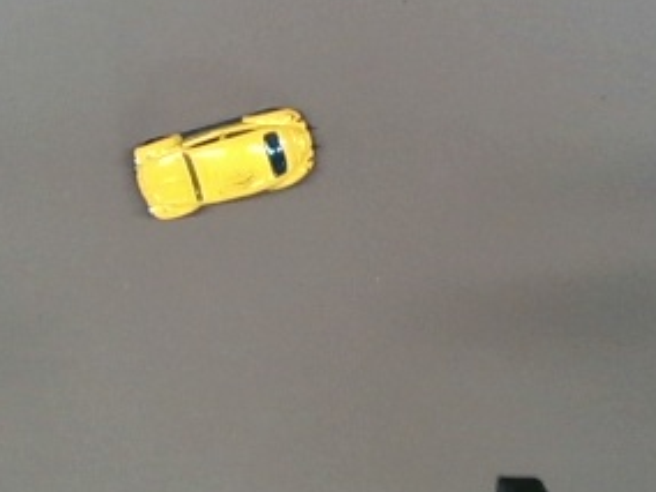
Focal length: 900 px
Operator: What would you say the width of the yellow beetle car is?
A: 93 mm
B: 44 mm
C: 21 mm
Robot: B
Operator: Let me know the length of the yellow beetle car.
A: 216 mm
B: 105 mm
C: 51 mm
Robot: B
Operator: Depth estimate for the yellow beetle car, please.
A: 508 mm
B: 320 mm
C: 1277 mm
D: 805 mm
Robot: A
